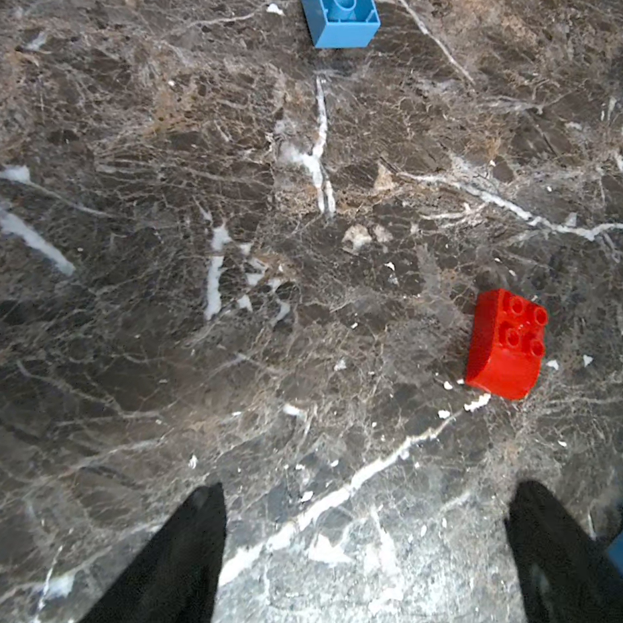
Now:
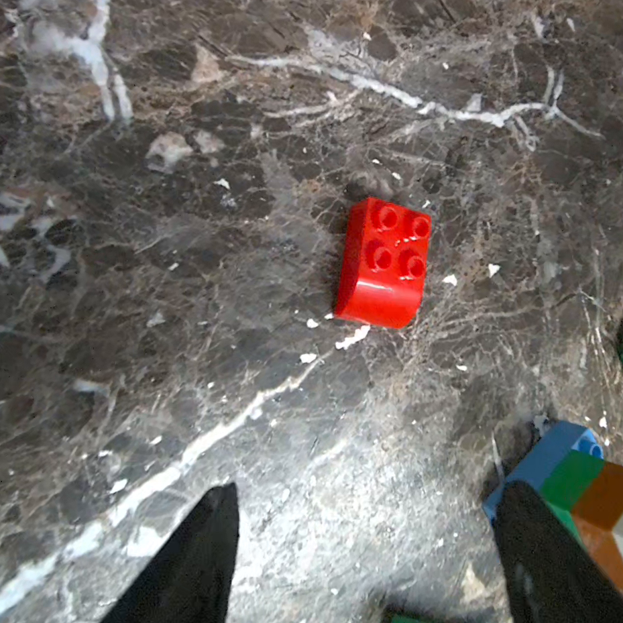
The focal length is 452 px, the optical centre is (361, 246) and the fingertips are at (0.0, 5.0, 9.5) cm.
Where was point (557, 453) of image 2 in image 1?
out of view
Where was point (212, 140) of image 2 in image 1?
[385, 233]
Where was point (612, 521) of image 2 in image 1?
out of view
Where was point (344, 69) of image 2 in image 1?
[476, 187]
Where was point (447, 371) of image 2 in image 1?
[550, 444]
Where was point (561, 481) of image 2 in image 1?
out of view
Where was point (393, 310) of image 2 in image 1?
[515, 382]
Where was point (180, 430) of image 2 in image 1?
[350, 458]
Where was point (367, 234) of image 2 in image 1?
[499, 316]
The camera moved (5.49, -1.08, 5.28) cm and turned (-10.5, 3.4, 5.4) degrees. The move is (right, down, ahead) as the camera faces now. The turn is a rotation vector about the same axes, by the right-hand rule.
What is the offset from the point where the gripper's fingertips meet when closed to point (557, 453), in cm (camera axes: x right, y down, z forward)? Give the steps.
In image 1: out of view, so can't triangulate
Depth by eye ≈ 22.1 cm
Right of the camera ≈ 9.6 cm
Down from the camera ≈ 9.5 cm
From the fingertips = (right, down, depth) − fingertips = (9.6, 9.5, 22.1) − (0.0, 5.0, 9.5) = (9.6, 4.5, 12.6) cm
Between the fingers? no
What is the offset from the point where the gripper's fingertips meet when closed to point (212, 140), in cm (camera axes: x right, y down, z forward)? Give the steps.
In image 1: (385, 233)
Lens distortion: small
Corrected for the turn = (385, 233) rotated by (10.5, -3.4, -5.4) degrees = (353, 148)
Parallax in x = 353 − 212 = 141 px
Pixels from centre = 353 − 361 = -8 px
Depth = (focal length × move right − pixels from centre × move ahead) ÷ parallax = (452 × 5.49 − (-8) × 5.28) ÷ 141 = (2481.48 − (-42.24)) ÷ 141 = 2523.72 ÷ 141 = 17.9 cm
Right of the camera ≈ -5.9 cm
Down from the camera ≈ -3.9 cm
From the fingertips = (right, down, depth) − fingertips = (-5.9, -3.9, 17.9) − (0.0, 5.0, 9.5) = (-5.9, -8.9, 8.4) cm
Between the fingers? no
